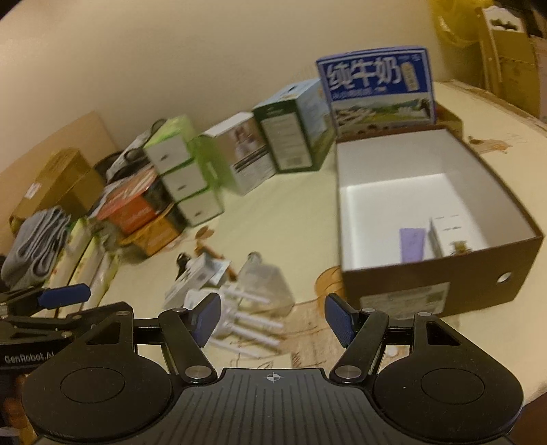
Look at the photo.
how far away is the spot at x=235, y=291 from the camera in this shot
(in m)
0.38 m.
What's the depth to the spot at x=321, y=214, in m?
0.51 m.
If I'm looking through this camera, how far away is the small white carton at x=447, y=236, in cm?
31 cm.
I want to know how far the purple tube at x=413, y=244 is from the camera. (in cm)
35 cm.
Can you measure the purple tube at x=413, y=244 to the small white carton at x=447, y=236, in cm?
6 cm.
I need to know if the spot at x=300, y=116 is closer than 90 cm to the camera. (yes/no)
Yes.
